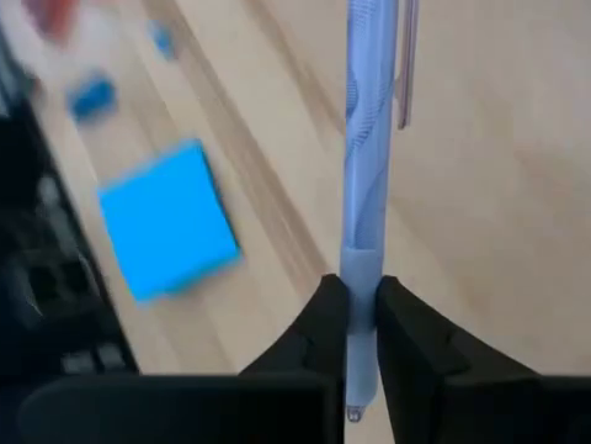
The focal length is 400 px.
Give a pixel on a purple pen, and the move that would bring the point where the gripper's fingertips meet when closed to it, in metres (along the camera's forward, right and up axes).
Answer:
(367, 160), offset (-0.016, 0.000, 0.033)

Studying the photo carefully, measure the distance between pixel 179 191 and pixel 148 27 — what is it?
4.85 inches

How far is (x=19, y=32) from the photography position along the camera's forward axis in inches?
15.36

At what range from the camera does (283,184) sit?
218 mm

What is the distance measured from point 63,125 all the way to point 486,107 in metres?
0.341

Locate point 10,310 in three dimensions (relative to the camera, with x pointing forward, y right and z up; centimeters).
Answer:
(28.6, -19.8, -6.1)

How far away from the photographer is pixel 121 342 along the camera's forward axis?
316mm

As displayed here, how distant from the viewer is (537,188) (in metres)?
0.147

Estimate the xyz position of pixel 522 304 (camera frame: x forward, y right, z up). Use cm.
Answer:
(15.1, 9.0, -3.2)

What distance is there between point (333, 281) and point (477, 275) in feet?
0.299

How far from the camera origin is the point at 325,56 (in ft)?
0.650

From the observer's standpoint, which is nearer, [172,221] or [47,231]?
[172,221]

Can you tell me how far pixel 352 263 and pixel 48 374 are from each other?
0.300 metres

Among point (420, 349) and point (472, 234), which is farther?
point (472, 234)

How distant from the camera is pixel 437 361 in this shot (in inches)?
2.35

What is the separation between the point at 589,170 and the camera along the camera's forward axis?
0.449 feet

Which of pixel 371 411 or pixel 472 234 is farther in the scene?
pixel 371 411

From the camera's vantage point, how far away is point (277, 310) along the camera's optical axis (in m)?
0.224
